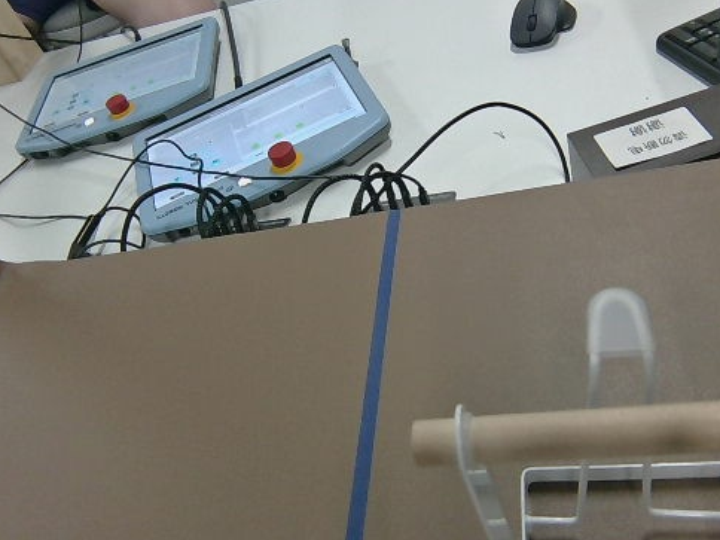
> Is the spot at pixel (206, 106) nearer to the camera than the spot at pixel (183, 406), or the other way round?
The spot at pixel (183, 406).
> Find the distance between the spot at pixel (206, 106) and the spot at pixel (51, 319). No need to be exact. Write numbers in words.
Forty centimetres.
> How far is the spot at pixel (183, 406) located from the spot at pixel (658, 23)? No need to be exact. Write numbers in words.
Sixty-six centimetres.
